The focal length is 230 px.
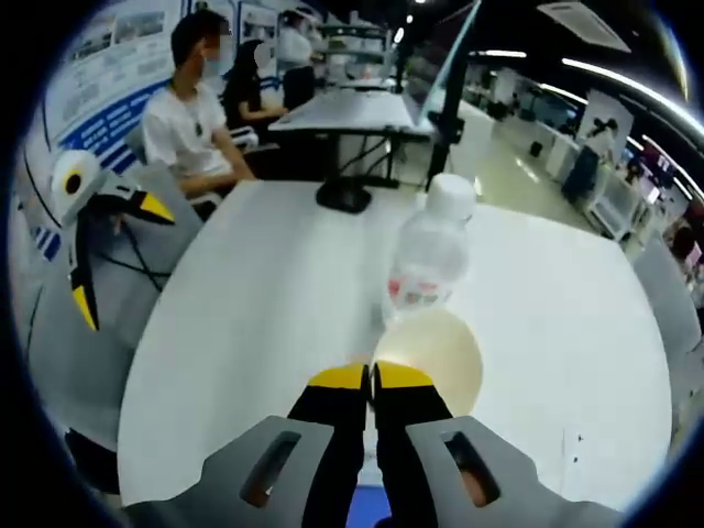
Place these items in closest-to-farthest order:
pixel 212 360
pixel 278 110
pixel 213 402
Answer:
pixel 213 402 < pixel 212 360 < pixel 278 110

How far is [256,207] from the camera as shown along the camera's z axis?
0.384m

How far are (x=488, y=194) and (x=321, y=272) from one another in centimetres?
227.1

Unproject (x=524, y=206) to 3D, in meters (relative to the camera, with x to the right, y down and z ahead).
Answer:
(1.677, -0.539, 2.005)

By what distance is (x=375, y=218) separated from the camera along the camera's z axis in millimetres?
382

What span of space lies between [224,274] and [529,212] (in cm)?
254.7

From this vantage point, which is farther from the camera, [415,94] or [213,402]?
[415,94]

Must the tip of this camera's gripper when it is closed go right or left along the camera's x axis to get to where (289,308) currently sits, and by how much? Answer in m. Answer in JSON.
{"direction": "left", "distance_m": 0.100}

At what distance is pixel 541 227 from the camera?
0.425m

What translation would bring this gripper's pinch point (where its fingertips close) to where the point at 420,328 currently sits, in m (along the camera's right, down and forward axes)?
(0.021, -0.014, 0.000)

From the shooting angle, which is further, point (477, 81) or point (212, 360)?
point (477, 81)

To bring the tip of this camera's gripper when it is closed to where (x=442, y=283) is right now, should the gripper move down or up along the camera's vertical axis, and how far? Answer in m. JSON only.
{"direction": "up", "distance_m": 0.036}

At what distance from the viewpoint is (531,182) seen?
2.493 meters

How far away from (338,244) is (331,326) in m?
0.127

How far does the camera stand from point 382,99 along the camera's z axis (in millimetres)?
464

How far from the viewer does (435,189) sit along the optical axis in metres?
0.137

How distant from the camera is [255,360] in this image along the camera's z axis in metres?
0.212

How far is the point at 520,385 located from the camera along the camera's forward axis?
0.203 metres

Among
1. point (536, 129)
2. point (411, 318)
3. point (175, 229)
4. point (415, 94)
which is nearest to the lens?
point (411, 318)

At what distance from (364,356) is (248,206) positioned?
0.332 metres

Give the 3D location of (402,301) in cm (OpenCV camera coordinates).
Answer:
(3.1, 3.8, 19.5)

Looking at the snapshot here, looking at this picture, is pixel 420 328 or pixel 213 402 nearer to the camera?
pixel 420 328

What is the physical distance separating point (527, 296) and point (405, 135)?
31.0 cm

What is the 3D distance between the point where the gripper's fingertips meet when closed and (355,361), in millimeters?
113

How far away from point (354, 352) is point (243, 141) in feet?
4.022

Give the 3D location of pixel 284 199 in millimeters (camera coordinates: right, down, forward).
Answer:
(-149, -106, 403)

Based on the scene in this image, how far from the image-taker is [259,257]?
0.307m
